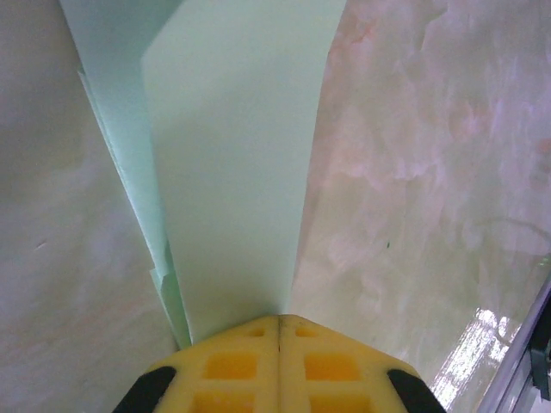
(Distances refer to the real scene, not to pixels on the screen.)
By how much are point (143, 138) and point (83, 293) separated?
0.107 feet

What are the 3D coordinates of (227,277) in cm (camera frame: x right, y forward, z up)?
(-1.2, 8.5, -1.8)

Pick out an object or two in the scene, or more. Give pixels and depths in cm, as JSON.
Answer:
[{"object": "layered paper", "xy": [232, 172], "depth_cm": 8.3}]

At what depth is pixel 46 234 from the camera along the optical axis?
6.1 cm

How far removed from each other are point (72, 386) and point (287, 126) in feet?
0.249

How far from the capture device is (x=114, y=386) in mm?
70

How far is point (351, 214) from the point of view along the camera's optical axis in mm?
112

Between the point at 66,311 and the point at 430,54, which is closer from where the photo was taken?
the point at 66,311

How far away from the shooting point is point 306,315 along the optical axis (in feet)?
0.341

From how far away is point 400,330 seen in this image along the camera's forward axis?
0.139 meters

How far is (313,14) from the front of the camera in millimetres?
93

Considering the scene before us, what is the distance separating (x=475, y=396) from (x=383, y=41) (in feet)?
0.679

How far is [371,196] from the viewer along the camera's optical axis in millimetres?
118

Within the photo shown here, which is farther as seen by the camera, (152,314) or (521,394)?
(521,394)

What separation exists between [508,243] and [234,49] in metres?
0.209

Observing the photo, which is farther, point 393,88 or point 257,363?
point 393,88

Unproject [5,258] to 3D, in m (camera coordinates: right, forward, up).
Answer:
(-0.046, 0.057, -0.009)

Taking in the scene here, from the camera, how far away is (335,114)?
0.103 m
